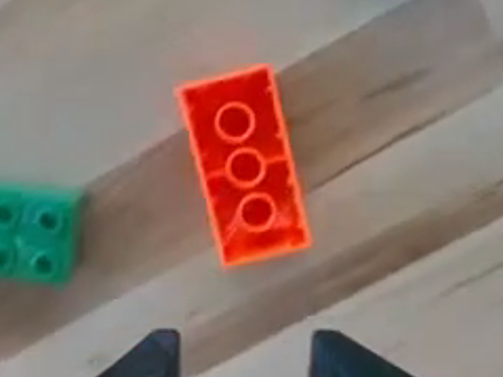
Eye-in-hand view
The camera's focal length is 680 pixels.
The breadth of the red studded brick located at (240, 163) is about 1.3 in.
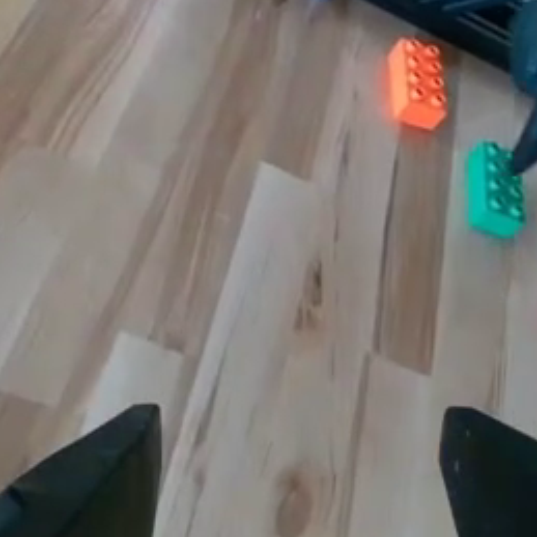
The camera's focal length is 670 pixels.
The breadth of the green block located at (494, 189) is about 1.5 in.
